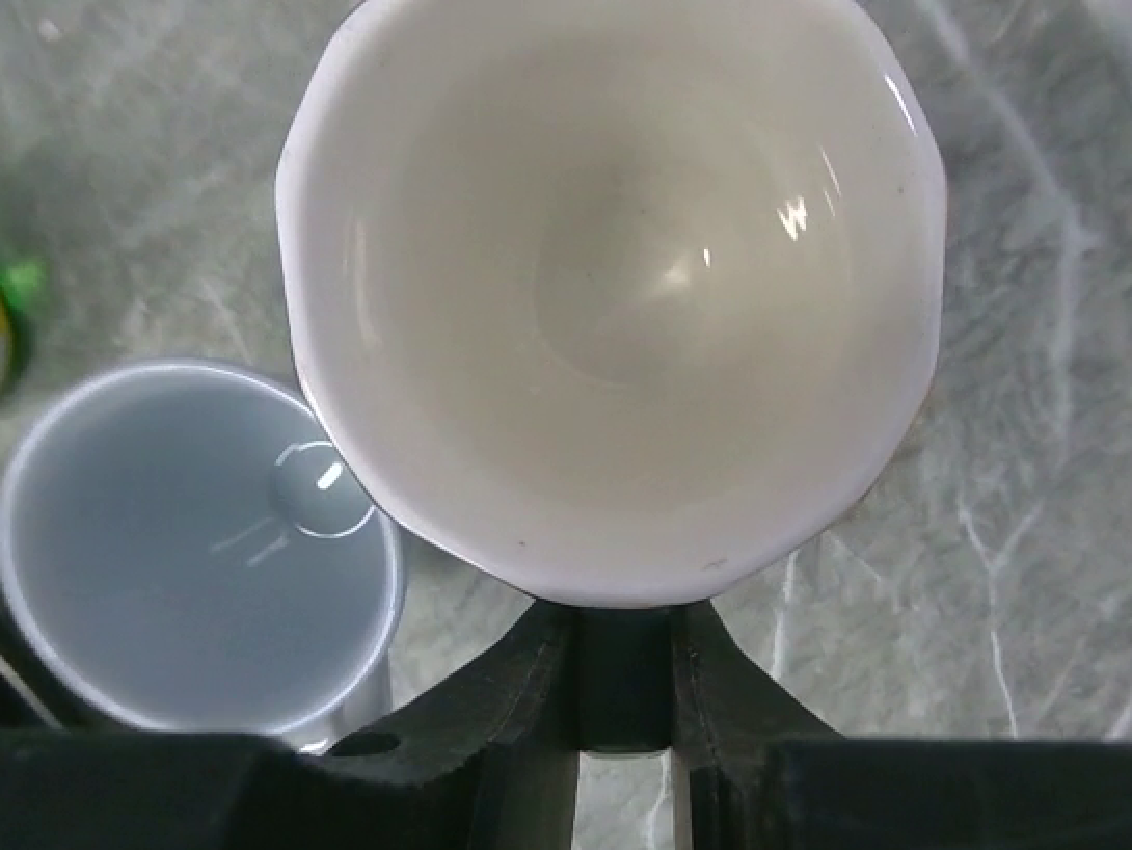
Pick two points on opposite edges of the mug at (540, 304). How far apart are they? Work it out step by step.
Real span ≈ 7.6 cm
Edges: (287, 304), (941, 304)
Apparent span = 941 − 287 = 654 px
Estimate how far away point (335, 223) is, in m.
0.093
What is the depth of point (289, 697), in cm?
18.4
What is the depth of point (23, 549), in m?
0.174
